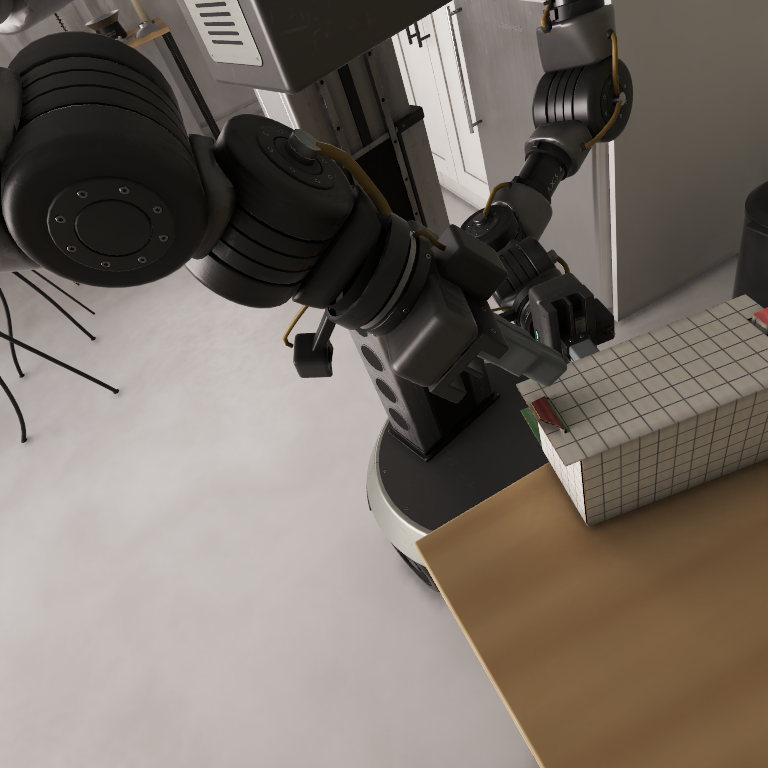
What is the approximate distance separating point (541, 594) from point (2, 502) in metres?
2.112

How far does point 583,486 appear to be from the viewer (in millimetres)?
404

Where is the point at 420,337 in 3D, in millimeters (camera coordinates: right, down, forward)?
(19, -24, 295)

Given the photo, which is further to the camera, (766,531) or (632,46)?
(632,46)

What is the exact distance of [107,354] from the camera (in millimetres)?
2423

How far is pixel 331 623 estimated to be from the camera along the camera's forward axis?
4.277ft

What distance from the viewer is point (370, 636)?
125.6cm

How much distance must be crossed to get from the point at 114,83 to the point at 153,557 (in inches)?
62.61

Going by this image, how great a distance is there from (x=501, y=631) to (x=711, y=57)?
4.629 feet

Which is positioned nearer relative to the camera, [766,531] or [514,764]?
[766,531]

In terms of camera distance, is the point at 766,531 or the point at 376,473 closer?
the point at 766,531

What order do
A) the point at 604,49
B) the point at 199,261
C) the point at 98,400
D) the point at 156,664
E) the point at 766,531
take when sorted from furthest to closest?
the point at 98,400 > the point at 156,664 > the point at 604,49 > the point at 766,531 > the point at 199,261

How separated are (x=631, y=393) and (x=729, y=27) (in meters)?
1.296

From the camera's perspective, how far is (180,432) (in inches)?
75.87

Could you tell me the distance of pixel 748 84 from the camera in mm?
1361

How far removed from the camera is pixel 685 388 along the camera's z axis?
388 millimetres

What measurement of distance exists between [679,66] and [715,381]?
3.908 feet

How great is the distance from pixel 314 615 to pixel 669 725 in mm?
1096

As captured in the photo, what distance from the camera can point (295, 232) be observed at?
268 millimetres

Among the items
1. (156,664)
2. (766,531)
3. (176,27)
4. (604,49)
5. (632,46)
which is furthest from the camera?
(176,27)

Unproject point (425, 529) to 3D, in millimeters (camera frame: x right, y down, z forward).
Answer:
(80, 282, 1105)

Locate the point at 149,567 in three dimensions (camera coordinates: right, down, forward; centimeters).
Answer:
(-64.5, 50.5, 157.2)

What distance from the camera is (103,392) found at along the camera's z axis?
2.233 m
